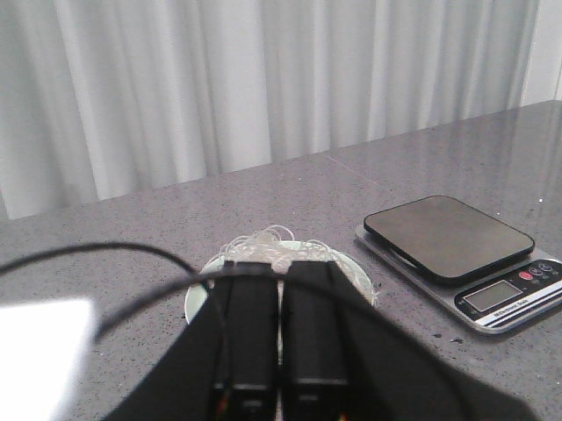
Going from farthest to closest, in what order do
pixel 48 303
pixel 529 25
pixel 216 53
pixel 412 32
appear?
pixel 529 25 → pixel 412 32 → pixel 216 53 → pixel 48 303

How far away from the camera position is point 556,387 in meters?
0.333

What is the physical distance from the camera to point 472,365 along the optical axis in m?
0.357

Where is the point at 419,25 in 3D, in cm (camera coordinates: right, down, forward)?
(27.5, -33.1, 86.9)

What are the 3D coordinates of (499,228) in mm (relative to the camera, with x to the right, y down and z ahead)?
(241, 41, 480)

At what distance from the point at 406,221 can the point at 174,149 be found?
1.363 feet

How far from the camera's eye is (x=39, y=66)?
62.5 centimetres

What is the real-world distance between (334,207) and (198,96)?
0.991ft

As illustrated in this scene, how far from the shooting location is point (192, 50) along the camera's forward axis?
2.275 feet

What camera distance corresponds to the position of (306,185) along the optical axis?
0.706m

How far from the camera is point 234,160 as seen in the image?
0.797m

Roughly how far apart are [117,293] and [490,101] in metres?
0.921

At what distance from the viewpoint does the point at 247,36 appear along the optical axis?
70.6 centimetres

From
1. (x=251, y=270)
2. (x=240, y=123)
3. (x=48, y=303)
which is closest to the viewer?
(x=251, y=270)

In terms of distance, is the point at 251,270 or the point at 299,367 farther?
the point at 251,270

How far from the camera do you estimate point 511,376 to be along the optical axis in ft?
1.129

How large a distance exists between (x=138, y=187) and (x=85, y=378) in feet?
1.358

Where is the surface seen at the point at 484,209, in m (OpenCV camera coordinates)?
(0.279, 0.025, 0.597)

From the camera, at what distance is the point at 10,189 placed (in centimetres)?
63.9

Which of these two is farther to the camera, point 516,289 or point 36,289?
point 36,289

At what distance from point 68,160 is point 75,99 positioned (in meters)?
0.107

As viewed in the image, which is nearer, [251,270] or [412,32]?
[251,270]

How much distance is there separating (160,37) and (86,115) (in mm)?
160
